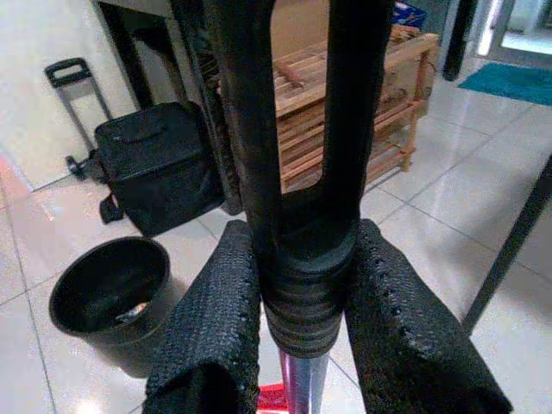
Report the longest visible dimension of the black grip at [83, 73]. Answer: I make the black grip at [83, 73] about 0.14 m.
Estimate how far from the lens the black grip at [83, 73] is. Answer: The black grip at [83, 73] sits about 1.29 m away.
